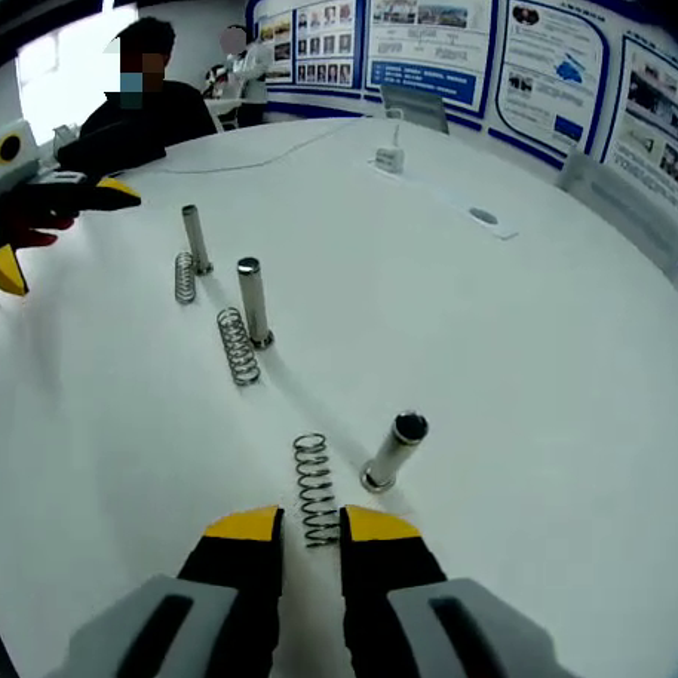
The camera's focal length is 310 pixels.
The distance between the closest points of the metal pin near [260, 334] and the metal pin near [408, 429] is 3.5 inches.
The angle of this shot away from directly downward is 42 deg.
